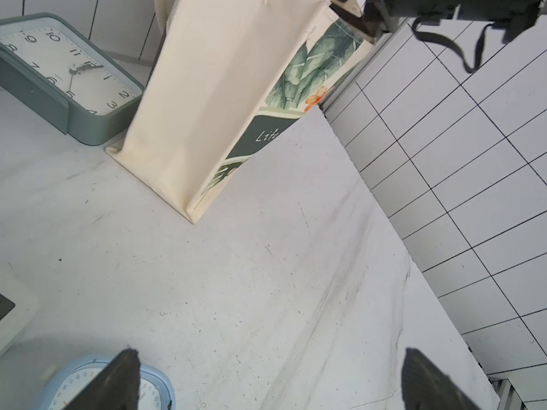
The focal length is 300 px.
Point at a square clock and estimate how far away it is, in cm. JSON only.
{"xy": [62, 76], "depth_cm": 32.4}
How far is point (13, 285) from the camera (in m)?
0.217
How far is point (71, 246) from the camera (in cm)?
27.7
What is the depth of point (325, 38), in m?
0.262
